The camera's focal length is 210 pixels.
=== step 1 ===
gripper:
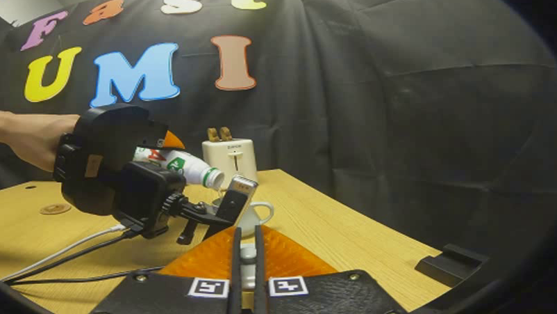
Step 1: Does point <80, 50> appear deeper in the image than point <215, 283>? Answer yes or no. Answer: yes
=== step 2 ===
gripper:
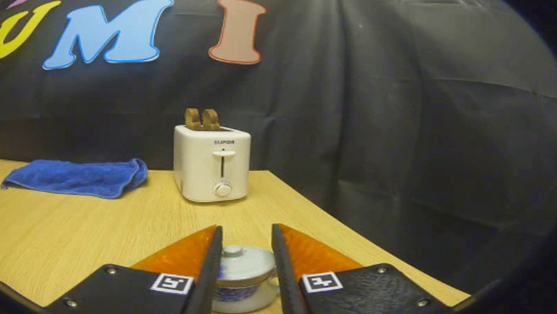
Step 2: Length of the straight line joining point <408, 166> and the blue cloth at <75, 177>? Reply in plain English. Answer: Taking depth into account, point <408, 166> and the blue cloth at <75, 177> are 81.0 centimetres apart.
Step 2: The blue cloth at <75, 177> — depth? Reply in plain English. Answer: The image puts the blue cloth at <75, 177> at a depth of 23.7 centimetres.
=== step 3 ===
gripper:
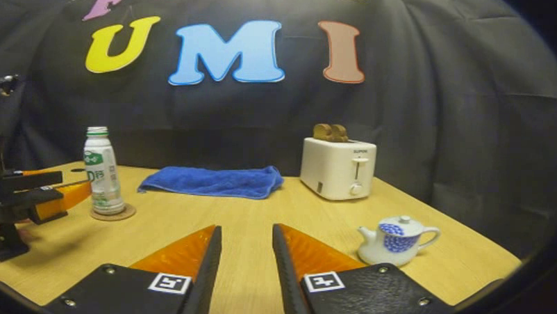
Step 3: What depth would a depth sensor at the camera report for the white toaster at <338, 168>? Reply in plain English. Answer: Along the camera's viewing axis, the white toaster at <338, 168> is 42.6 centimetres out.
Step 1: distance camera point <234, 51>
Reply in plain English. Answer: Along the camera's viewing axis, point <234, 51> is 71.3 centimetres out.
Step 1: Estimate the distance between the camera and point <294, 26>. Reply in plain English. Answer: The distance from the camera to point <294, 26> comes out to 75.5 centimetres.
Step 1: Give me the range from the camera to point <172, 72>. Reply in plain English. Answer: Point <172, 72> has a depth from the camera of 64.1 centimetres.
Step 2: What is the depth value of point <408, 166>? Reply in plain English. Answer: Seen from the camera, point <408, 166> lies at a depth of 52.7 centimetres.
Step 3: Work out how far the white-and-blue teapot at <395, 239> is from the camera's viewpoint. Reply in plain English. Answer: The scene depth at the white-and-blue teapot at <395, 239> is 17.9 centimetres.
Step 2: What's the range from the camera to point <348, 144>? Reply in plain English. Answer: The depth of point <348, 144> is 64.7 centimetres.
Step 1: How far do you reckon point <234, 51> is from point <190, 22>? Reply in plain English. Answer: Point <234, 51> and point <190, 22> sit about 25.5 centimetres from each other.
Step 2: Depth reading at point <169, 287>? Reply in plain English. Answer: Point <169, 287> has a depth from the camera of 5.6 centimetres.
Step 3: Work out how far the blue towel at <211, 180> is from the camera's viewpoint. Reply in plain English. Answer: Measured from the camera, the blue towel at <211, 180> is 45.7 centimetres away.
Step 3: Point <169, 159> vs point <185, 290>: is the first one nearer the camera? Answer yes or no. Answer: no
